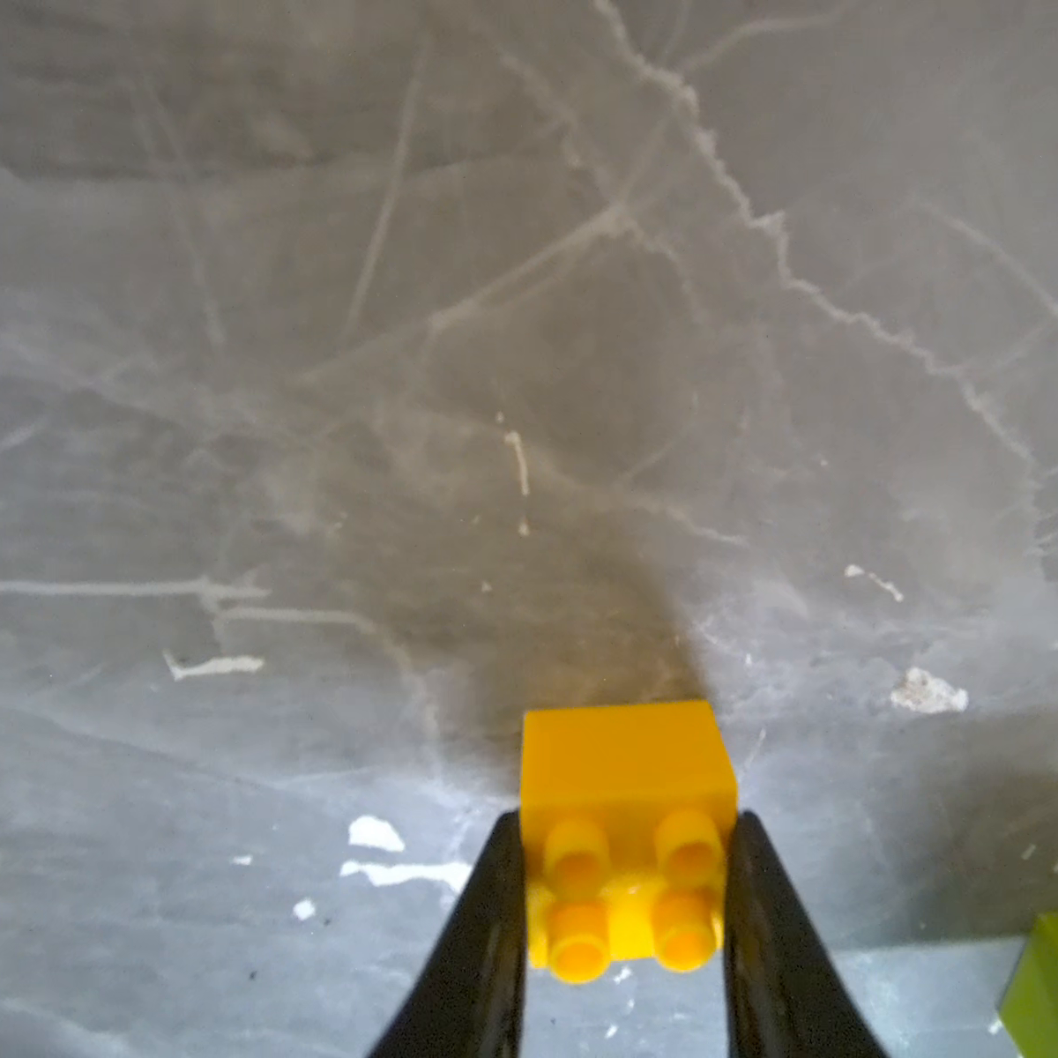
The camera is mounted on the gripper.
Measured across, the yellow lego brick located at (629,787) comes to 1.2 inches.
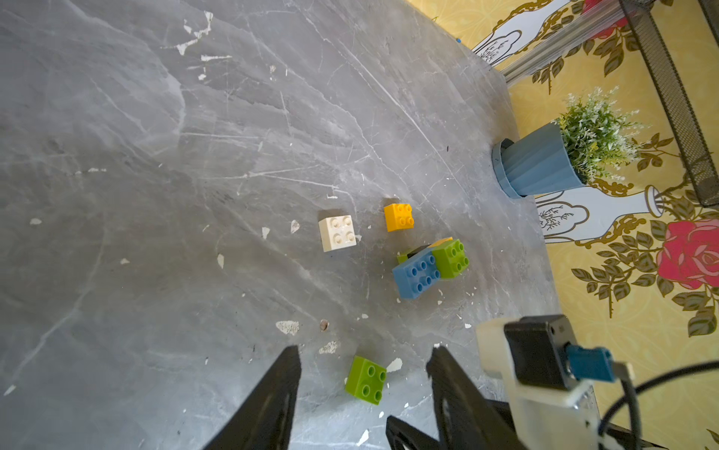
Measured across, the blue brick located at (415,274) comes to 1.4 inches.
